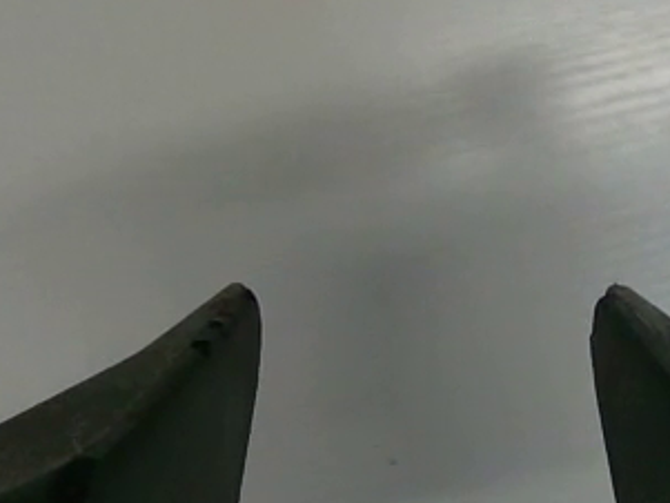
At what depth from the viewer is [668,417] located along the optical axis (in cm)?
9.9

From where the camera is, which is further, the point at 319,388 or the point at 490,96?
the point at 319,388

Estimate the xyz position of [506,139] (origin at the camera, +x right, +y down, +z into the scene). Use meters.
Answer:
(0.052, -0.034, 0.262)

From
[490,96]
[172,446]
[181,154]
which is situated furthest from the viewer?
[181,154]

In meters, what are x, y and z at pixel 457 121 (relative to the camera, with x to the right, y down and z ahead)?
(0.038, -0.040, 0.264)

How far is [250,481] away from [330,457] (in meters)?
0.03

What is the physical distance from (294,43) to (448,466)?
0.464ft

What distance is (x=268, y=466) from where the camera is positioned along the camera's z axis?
11.56 inches

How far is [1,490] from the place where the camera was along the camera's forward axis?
71mm

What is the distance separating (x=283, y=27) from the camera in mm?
269

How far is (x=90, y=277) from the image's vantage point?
0.29 metres

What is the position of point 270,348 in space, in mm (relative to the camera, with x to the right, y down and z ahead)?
(-20, 30, 287)

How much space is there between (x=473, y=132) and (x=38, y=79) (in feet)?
0.46

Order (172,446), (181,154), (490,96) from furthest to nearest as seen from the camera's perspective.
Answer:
(181,154) → (490,96) → (172,446)

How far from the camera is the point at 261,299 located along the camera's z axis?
285mm

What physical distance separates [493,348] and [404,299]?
32mm

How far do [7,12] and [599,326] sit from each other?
225mm

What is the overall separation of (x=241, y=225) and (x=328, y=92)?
0.166 feet

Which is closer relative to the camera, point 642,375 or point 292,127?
point 642,375

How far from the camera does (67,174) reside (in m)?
0.29

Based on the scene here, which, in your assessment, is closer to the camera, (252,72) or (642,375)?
(642,375)

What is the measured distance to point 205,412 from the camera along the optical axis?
11.7 cm

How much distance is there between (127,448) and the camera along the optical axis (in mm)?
90
